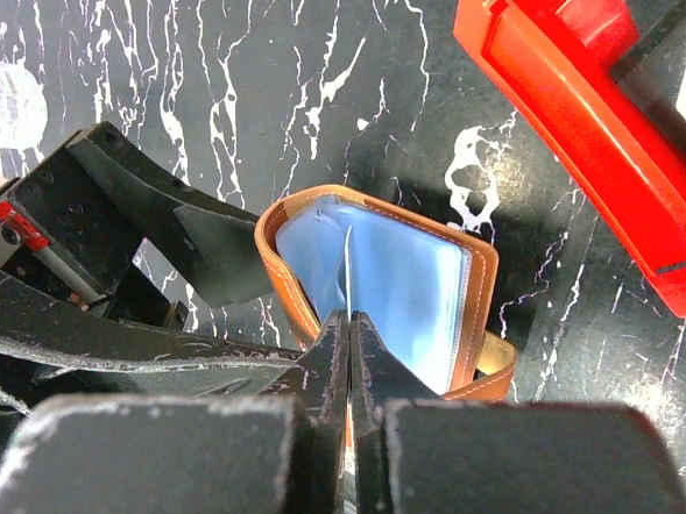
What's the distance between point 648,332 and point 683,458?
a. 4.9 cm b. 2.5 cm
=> a.
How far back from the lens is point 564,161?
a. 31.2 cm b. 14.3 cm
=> b.
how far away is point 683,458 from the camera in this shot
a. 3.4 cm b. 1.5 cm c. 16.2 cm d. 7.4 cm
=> c.
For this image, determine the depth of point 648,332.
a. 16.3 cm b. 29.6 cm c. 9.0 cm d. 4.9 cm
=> a.
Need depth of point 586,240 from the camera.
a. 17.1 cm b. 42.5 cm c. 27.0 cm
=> a.
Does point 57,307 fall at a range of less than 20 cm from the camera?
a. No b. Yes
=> b.
